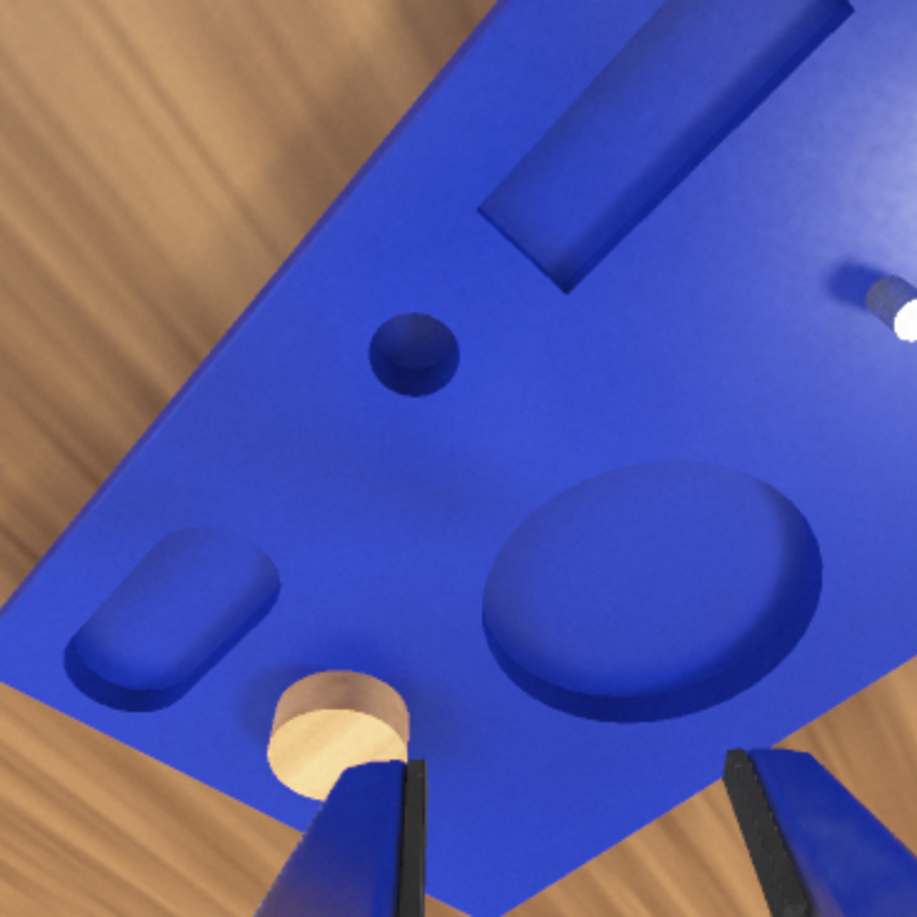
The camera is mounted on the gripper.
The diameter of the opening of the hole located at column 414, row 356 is 0.01 m.
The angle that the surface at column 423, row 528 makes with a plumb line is 90 degrees.
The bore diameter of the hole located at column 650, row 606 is 0.05 m.
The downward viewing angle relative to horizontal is 59 degrees.
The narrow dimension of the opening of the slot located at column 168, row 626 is 0.02 m.
